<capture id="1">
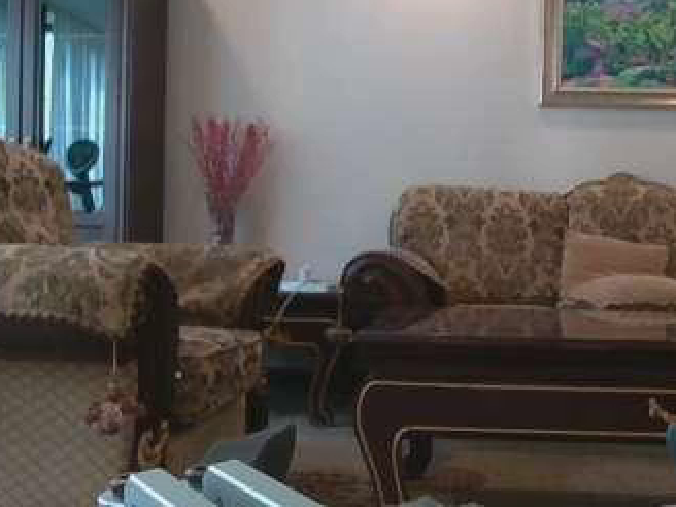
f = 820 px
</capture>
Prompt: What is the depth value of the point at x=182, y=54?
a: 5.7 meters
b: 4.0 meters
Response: b

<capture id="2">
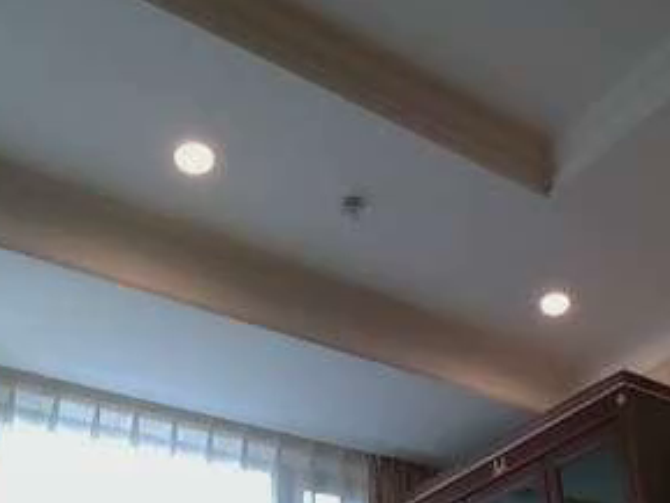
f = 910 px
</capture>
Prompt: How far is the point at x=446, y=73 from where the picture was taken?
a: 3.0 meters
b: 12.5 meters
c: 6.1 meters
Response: a

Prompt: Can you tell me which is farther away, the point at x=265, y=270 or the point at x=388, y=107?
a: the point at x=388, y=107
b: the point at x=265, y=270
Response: b

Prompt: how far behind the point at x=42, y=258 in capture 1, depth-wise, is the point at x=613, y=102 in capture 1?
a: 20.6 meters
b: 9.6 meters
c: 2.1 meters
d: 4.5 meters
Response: c

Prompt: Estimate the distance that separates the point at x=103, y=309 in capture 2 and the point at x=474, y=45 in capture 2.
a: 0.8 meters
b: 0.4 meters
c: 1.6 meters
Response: c

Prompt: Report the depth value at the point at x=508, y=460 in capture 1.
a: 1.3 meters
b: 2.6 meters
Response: b

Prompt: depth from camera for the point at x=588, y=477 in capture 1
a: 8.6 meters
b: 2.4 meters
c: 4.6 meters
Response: b

